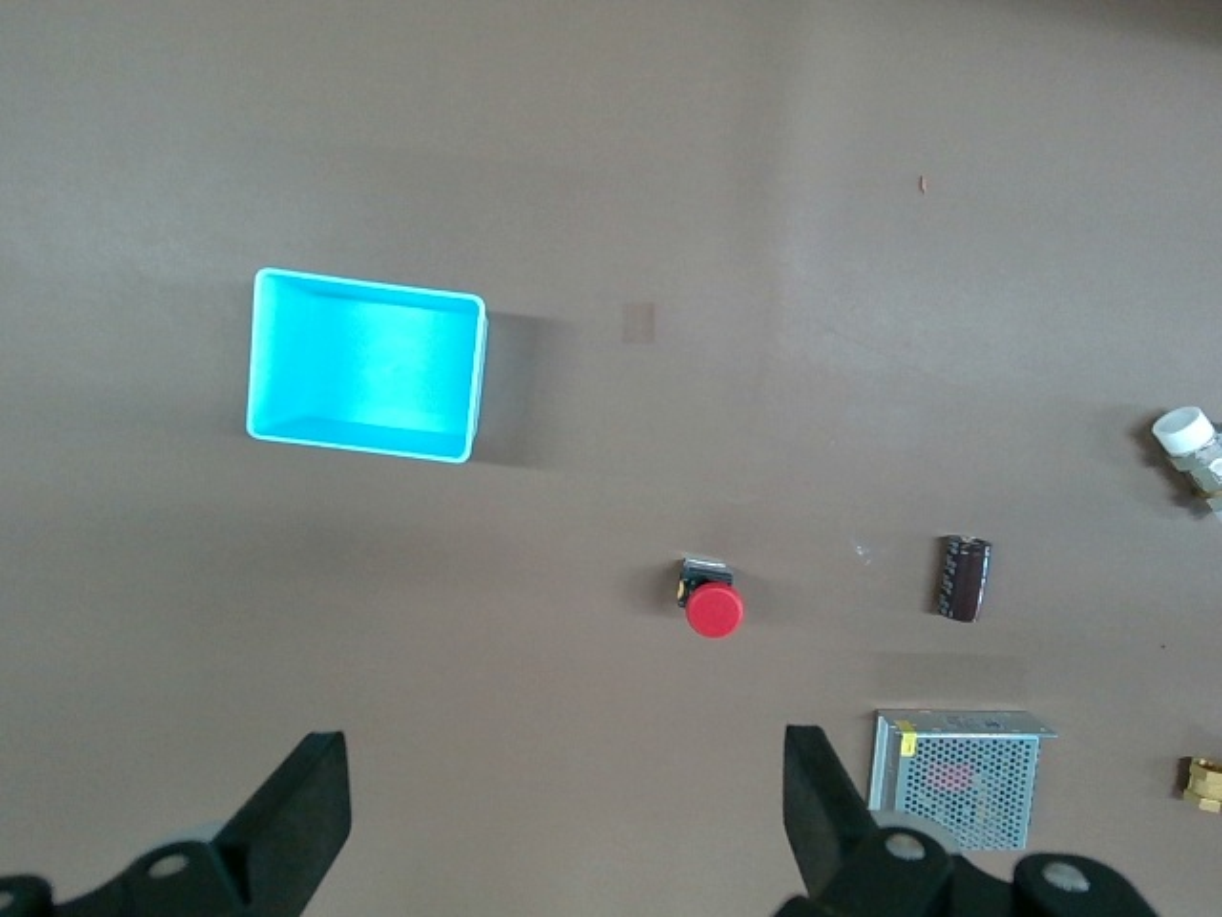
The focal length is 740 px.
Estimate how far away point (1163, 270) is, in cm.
55.2
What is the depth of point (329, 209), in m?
0.523
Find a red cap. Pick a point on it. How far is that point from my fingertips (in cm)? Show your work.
Where the fingertips would meet: at (570, 746), depth ≈ 16.4 cm
Red cap: at (715, 606), depth ≈ 49.9 cm
Ahead = object depth − fingertip depth = 49.9 − 16.4 = 33.5 cm
Right of the fingertips ≈ 7.6 cm
Down from the fingertips ≈ 3.2 cm
Total distance = √(ahead² + right² + down²) = √(33.5² + 7.6² + 3.2²) = 34.5 cm
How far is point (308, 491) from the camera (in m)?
0.552
